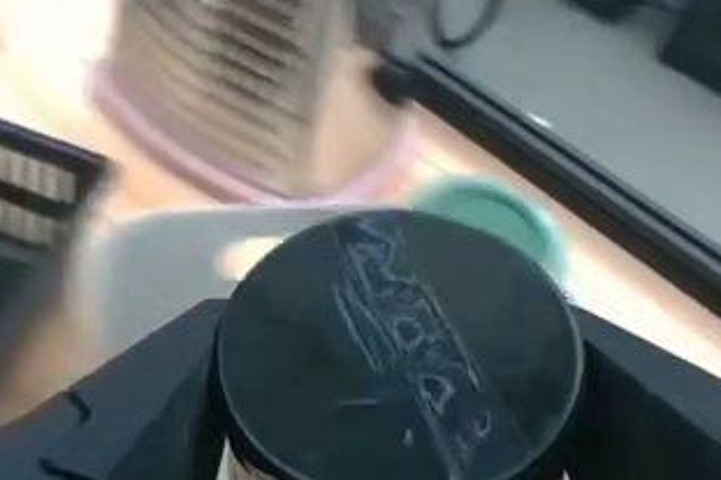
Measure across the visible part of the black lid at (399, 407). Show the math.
Physical span ≈ 3.8 cm
Opposite edges: (218, 368), (560, 442)
Apparent span = √((560 - 218)² + (442 - 368)²) = 350 px
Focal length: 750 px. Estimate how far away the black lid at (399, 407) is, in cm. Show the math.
Depth = focal length · physical span / apparent span = 750 · 3.8 / 350 = 8.1 cm
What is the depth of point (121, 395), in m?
0.074
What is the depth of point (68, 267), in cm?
25.6
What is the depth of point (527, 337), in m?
0.087
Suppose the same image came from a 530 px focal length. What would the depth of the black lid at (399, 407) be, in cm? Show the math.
Depth = focal length · physical span / apparent span = 530 · 3.8 / 350 = 5.8 cm
